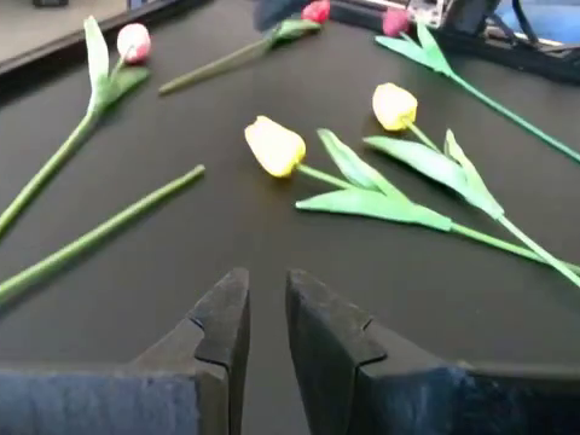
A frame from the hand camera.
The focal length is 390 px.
the yellow tulips at (274, 146) real width (cm) ... 3.0
